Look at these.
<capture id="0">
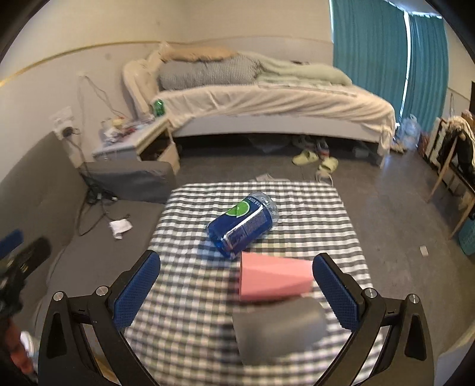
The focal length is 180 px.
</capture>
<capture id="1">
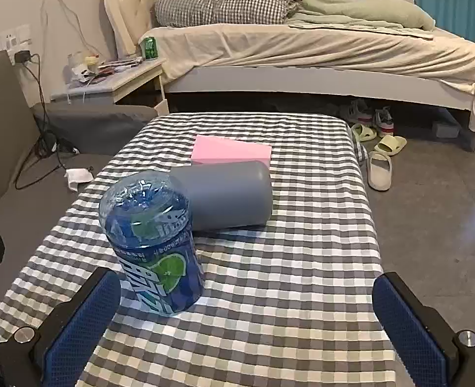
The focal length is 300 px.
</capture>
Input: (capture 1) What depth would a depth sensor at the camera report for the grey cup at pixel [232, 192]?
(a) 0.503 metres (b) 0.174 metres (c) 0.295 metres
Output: c
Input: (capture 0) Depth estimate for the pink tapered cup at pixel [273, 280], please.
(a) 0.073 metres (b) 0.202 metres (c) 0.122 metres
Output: b
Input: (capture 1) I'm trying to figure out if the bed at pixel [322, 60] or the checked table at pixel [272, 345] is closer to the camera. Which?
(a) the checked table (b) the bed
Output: a
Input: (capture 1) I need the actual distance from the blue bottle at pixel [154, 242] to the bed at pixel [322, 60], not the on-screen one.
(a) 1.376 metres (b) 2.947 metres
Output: a
